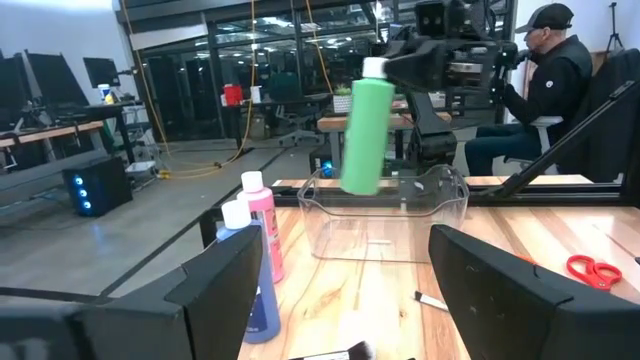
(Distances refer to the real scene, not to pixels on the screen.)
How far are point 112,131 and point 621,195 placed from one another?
4.407 metres

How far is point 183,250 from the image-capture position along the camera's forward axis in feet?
7.431

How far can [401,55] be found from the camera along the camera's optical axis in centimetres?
42.6

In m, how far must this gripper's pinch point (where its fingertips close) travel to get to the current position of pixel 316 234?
0.413

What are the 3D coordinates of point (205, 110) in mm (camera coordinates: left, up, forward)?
(1836, 1140, 5074)

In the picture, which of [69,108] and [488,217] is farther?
[69,108]

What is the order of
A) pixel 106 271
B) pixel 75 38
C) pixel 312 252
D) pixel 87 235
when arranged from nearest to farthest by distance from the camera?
pixel 312 252 < pixel 106 271 < pixel 87 235 < pixel 75 38

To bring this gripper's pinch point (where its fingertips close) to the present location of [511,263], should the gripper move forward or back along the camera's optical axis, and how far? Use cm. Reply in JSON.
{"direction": "back", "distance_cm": 3.3}

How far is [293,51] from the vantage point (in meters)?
4.548

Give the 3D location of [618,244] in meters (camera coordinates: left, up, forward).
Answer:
(-0.447, -0.093, 0.483)

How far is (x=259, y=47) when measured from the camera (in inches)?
181.69

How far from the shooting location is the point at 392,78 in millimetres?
394

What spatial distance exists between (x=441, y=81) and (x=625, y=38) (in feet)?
15.166

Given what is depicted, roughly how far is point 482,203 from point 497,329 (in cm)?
64.4

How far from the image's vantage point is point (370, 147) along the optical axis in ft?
1.287

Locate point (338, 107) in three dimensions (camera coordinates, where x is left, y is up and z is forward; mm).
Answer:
(-105, 494, 2120)

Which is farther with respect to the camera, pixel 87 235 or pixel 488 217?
pixel 87 235

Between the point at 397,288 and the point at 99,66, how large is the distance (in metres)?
4.193

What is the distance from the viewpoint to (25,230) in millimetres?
2823

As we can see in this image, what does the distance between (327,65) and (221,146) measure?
202.4cm

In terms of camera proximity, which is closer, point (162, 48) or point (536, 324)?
point (536, 324)

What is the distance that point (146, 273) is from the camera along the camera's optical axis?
203.0cm

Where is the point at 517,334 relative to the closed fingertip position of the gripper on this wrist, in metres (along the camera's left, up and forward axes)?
(-0.031, -0.013, -0.042)

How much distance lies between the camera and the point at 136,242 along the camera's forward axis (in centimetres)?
245.6

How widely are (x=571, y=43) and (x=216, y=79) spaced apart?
14.331ft

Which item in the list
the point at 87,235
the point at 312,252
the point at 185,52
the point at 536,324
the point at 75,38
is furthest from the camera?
the point at 185,52

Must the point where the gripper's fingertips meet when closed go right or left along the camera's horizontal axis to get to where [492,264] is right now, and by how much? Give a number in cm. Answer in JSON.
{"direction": "right", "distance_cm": 3.0}
